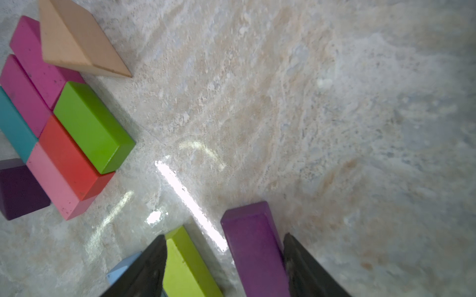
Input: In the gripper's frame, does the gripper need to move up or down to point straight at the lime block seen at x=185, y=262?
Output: down
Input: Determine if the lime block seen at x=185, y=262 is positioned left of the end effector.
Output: yes
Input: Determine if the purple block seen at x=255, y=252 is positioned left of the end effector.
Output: no
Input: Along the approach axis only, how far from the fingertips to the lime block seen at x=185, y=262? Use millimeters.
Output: 5 mm
